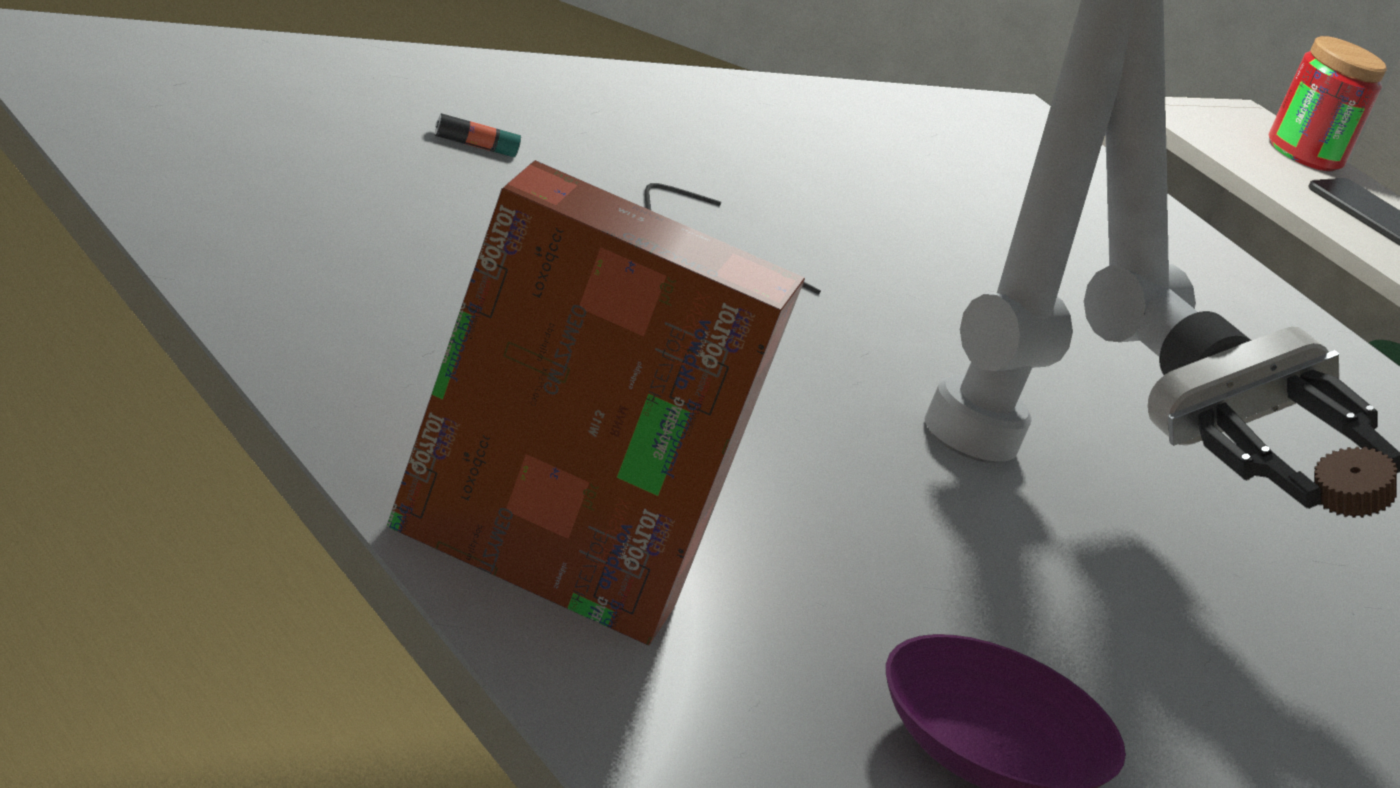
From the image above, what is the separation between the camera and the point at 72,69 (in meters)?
2.118

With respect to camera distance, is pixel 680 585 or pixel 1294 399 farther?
pixel 1294 399

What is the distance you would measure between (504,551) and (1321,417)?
58.7cm

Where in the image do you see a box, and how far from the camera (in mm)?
[592, 399], 1626 mm

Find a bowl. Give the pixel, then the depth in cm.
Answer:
(1001, 715), 172.8 cm

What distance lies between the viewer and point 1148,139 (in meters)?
1.989

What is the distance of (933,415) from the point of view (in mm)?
2060

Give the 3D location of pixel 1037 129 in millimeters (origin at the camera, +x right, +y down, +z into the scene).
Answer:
(323, -253, 2774)

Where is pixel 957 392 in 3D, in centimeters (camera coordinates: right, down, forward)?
(18.3, -0.1, 205.7)

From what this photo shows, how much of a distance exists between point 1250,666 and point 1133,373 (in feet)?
1.432

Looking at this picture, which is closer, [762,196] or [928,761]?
[928,761]

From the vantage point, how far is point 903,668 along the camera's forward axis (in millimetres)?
1701

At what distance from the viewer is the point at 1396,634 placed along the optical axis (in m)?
2.036

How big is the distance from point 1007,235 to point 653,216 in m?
0.900

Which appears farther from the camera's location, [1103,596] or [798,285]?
[1103,596]

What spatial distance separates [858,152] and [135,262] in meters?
0.843

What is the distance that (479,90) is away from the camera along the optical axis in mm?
2361

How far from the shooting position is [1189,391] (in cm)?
192.3

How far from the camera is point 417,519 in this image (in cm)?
168.1
